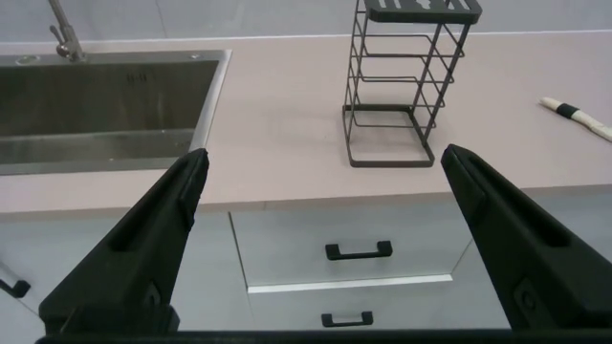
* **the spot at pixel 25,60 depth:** 67.3 centimeters
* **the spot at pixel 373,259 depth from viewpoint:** 50.3 centimeters
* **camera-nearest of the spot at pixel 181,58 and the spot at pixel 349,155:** the spot at pixel 349,155
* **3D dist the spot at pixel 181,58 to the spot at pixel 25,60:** 33.0 centimeters
